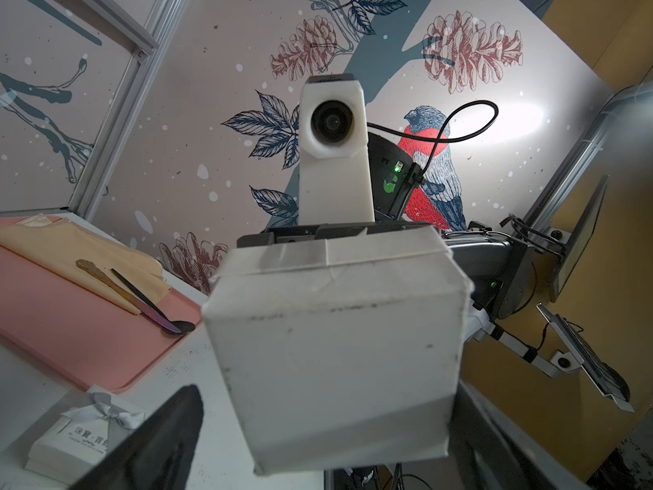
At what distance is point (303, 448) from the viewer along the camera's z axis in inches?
3.70

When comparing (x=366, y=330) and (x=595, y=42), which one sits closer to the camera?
(x=366, y=330)

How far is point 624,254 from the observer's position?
0.803 m

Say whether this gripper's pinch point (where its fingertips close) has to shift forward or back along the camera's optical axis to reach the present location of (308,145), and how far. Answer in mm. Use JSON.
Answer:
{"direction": "forward", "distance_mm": 48}

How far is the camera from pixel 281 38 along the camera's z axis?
638 mm

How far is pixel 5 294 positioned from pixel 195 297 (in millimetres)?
299

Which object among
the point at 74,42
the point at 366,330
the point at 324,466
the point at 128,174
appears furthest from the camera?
the point at 128,174

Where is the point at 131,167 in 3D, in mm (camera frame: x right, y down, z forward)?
(-502, -188, 695)

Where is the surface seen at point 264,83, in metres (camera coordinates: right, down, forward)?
(-0.150, -0.366, 0.656)

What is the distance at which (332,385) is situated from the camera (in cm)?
8.3

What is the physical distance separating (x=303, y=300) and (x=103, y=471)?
0.056 meters

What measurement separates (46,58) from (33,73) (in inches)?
1.33

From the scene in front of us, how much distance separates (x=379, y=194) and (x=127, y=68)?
73.1cm

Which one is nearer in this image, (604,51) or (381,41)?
(381,41)

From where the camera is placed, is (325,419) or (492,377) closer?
(325,419)

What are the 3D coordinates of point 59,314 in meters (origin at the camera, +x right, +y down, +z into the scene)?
(-0.397, 0.096, 0.404)

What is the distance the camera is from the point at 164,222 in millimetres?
722

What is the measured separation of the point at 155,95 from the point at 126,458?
80.8 centimetres

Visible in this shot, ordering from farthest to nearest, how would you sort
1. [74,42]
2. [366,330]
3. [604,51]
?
[604,51] → [74,42] → [366,330]

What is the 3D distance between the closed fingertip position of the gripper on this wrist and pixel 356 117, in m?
0.118

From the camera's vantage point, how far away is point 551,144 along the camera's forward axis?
27.73 inches

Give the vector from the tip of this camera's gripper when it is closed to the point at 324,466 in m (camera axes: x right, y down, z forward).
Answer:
(0.001, 0.024, 0.002)

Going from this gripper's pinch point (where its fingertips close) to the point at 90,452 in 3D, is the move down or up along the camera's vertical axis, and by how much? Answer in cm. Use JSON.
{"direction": "down", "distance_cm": 13.8}

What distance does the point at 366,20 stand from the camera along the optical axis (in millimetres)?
632

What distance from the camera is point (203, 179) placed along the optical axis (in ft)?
2.293

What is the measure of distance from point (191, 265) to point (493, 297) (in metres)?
0.700

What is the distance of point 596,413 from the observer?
3.018 ft
